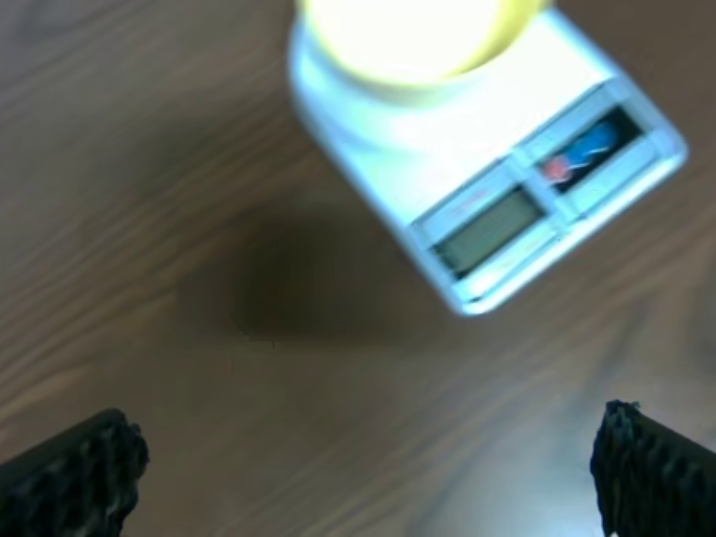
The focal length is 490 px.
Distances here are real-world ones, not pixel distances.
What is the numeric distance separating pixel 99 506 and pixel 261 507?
0.208 meters

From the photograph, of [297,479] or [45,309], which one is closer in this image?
[297,479]

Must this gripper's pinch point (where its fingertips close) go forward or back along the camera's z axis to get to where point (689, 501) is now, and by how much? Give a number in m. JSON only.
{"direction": "back", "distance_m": 0.026}

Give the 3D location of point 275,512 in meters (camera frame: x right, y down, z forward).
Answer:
(-0.046, 0.135, 0.268)

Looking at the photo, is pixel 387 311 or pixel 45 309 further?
pixel 45 309

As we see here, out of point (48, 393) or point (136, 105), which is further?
point (136, 105)

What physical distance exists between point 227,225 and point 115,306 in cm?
8.8

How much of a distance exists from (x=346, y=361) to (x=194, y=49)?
24.4 centimetres

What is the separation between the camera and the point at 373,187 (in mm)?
276

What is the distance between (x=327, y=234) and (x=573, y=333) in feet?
0.499

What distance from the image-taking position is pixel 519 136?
0.882ft

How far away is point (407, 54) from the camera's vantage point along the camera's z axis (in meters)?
0.268

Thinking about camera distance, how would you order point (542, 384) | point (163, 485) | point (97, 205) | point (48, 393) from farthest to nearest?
point (97, 205)
point (48, 393)
point (163, 485)
point (542, 384)

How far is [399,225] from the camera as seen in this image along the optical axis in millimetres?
269

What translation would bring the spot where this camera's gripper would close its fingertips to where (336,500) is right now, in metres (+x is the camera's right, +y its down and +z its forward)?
(-0.013, 0.093, 0.169)

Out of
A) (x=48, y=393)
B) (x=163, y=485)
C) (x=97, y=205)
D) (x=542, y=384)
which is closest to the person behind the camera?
(x=542, y=384)

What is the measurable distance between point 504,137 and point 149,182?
22.9 cm

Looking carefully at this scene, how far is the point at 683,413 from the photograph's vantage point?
0.245 m

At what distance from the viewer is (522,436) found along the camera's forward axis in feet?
0.838

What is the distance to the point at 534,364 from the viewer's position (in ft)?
0.860

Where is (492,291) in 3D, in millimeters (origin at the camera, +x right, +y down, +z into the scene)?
(73, 12, 260)

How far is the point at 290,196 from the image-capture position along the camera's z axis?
1.007 feet

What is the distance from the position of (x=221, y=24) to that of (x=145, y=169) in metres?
0.117

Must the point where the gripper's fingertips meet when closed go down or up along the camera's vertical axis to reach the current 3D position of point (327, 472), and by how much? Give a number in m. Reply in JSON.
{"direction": "down", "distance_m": 0.079}

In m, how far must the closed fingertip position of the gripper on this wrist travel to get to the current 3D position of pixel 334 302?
0.193

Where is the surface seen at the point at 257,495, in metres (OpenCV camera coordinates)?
(-0.056, 0.127, 0.271)

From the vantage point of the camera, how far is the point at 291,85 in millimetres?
325
